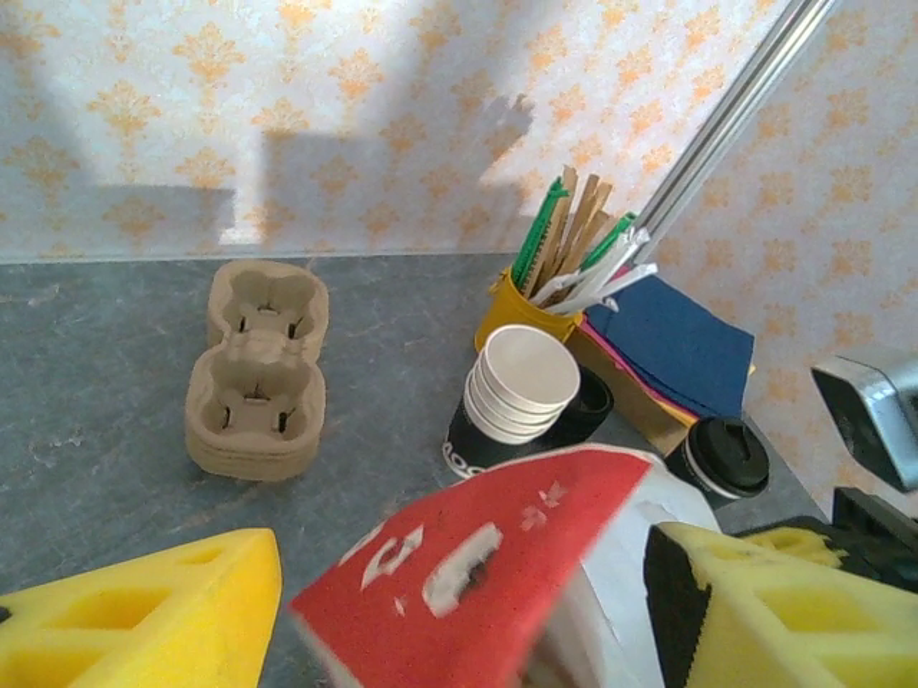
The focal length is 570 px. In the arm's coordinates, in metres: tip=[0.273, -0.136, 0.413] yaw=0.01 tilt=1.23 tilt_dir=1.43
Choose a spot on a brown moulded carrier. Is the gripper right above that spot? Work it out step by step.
Brown moulded carrier: pixel (256, 387)
Going straight down, the gripper lands: below the image
Gap right in the image ≈ -0.060 m
Gap up in the image ≈ 0.275 m
Image right, in the arm's axes = (cos(yaw), sin(yaw)) = (cos(0.01), sin(0.01)) = (1.000, 0.010)
Image up, in the arm's axes = (-sin(yaw), cos(yaw)) = (-0.010, 1.000)
Move = gap right × image right + gap up × image up = -0.060 × (1.000, 0.010) + 0.275 × (-0.010, 1.000) = (-0.063, 0.274) m
Goal = tip + move = (0.273, -0.136) + (-0.063, 0.274) = (0.210, 0.138) m
Distance to move = √((-0.063)² + 0.274²) = 0.281 m
Lined up (within 0.02 m)? 0.281 ≥ 0.02, so no
